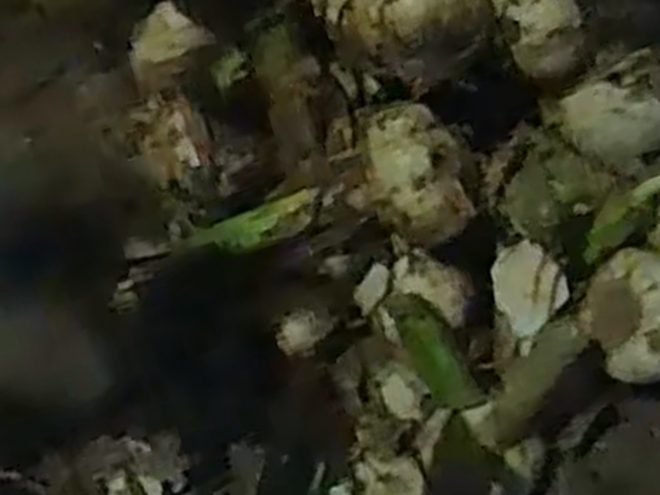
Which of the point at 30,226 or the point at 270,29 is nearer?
the point at 30,226

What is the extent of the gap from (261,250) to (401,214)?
0.081m

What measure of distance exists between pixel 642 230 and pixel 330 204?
0.139 meters

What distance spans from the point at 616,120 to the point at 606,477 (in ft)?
0.587

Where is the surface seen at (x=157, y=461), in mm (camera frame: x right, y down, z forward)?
(-77, 96, 512)

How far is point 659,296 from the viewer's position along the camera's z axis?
451 mm

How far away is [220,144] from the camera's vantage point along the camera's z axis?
0.520m

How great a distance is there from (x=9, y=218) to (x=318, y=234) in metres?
0.187

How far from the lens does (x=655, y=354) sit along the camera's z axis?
0.451 m

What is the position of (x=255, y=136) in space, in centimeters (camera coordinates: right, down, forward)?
(-3.7, -5.6, 55.3)

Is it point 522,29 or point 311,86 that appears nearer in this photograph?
point 522,29

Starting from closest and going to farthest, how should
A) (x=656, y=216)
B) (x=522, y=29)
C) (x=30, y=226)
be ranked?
(x=30, y=226) → (x=522, y=29) → (x=656, y=216)

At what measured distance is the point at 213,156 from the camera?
0.520 meters

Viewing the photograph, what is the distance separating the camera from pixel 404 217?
1.501ft

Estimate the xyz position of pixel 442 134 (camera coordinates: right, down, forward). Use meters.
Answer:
(0.047, -0.047, 0.452)

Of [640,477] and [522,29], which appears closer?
[522,29]

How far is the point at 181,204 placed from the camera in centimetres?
52.9

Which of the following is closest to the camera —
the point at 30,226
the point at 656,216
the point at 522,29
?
the point at 30,226

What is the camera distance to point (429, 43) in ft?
1.345

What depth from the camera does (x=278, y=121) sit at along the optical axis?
49.1 centimetres

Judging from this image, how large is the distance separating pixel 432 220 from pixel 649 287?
0.095 m

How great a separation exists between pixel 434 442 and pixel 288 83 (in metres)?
0.177

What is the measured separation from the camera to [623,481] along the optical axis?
523 millimetres
